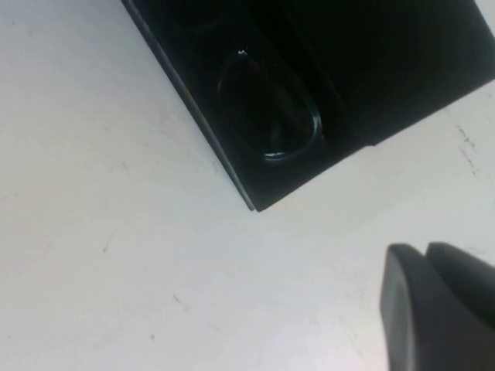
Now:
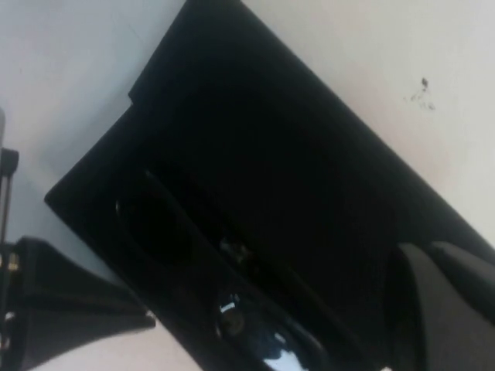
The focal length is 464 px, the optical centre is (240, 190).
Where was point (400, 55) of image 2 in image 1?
out of view
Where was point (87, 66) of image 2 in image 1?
out of view
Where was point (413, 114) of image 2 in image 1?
out of view
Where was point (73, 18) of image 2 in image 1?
out of view
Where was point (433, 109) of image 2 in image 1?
out of view
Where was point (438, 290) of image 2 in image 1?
on the gripper
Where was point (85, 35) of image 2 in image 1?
out of view
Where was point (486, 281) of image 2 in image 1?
on the gripper
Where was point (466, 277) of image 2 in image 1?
on the gripper
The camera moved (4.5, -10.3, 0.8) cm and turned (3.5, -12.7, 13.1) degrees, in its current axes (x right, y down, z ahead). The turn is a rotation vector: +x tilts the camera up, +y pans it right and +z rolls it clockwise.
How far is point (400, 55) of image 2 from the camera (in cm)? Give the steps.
Same point in image 1: out of view, so can't triangulate
Depth by eye ≈ 23.6 cm
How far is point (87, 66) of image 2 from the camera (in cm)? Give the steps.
Same point in image 1: out of view, so can't triangulate
Depth by eye ≈ 25.9 cm
